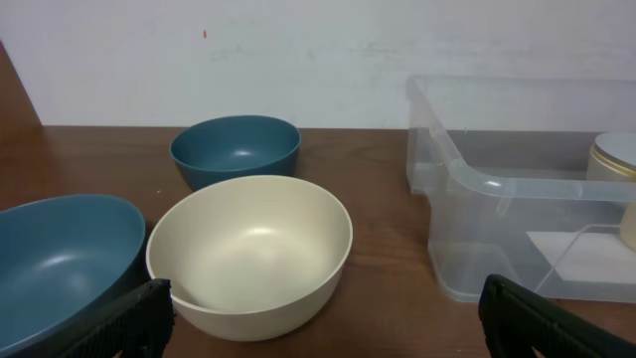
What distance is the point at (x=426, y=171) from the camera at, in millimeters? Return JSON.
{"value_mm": 354}

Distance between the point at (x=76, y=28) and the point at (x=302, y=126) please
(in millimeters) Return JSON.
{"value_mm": 405}

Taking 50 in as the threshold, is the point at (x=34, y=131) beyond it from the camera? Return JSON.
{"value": false}

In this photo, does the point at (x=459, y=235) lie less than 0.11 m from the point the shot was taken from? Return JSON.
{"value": false}

